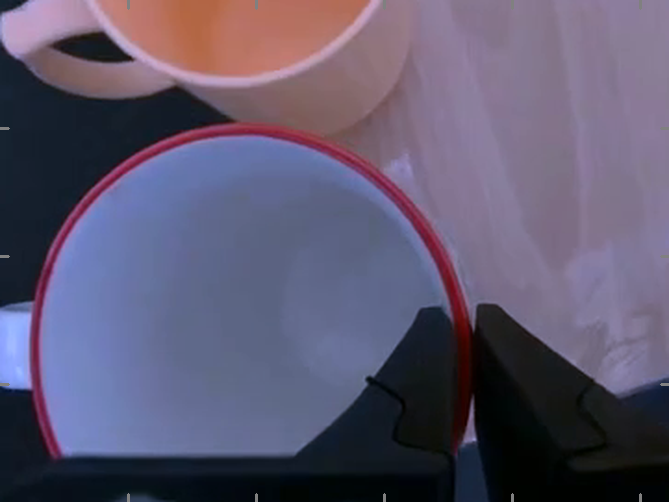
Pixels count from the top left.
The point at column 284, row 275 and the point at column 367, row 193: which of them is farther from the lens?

the point at column 284, row 275

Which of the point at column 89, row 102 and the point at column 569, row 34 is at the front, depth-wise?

the point at column 569, row 34

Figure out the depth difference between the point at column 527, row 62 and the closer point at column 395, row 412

16.5 centimetres

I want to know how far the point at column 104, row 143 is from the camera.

30.4 centimetres

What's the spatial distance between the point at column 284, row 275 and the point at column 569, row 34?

16.4 centimetres

